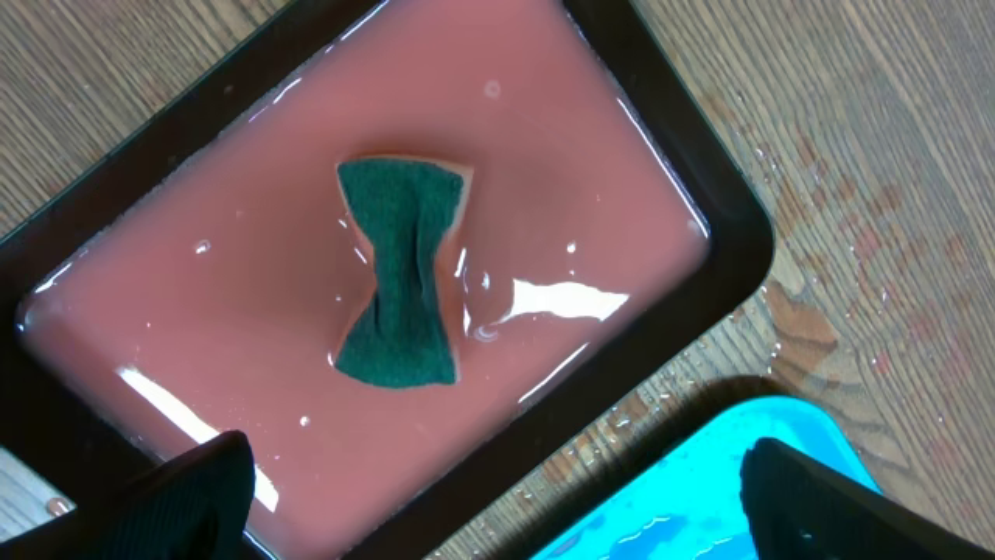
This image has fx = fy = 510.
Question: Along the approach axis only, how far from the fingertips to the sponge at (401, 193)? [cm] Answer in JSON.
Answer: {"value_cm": 11.0}

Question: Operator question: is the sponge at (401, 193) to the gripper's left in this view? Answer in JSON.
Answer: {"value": true}

